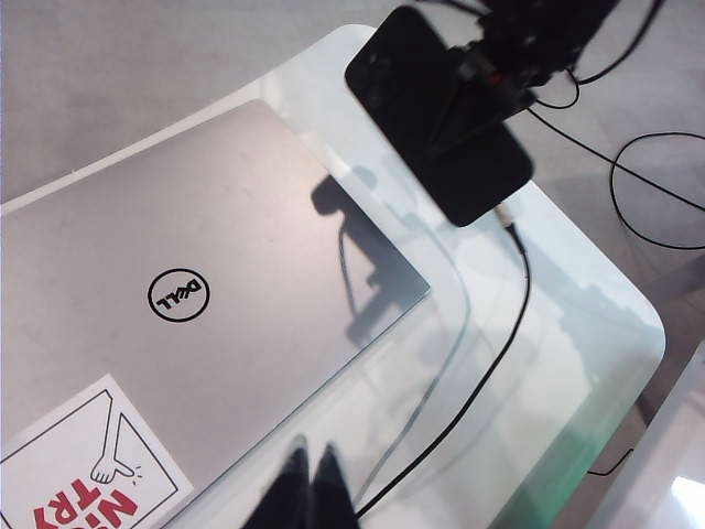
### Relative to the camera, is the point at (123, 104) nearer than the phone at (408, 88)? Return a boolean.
false

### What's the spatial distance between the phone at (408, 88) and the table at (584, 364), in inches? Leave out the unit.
11.2

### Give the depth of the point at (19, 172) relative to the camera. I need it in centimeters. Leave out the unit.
105.5

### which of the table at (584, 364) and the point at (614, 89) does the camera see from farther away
point at (614, 89)

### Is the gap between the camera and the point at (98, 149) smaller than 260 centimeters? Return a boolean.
true

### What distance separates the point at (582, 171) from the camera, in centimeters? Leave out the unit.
153.3

